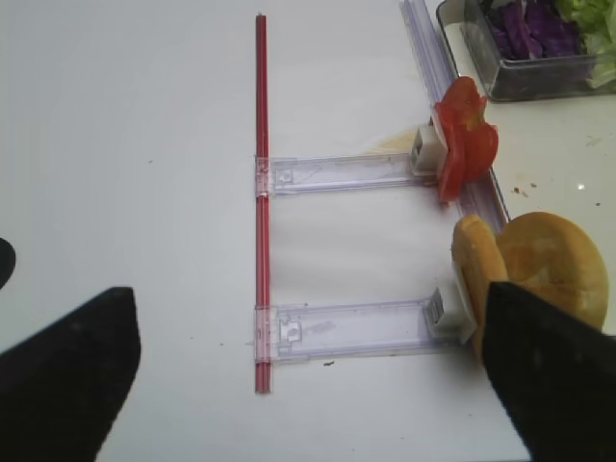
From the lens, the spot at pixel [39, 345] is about 8.7 centimeters away.
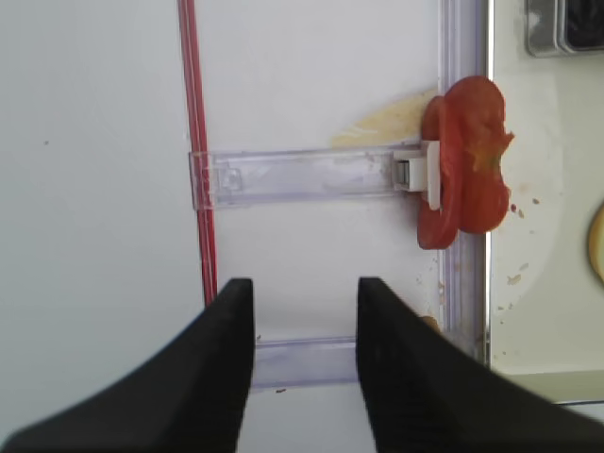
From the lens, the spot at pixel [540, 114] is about 30.6 centimeters away.
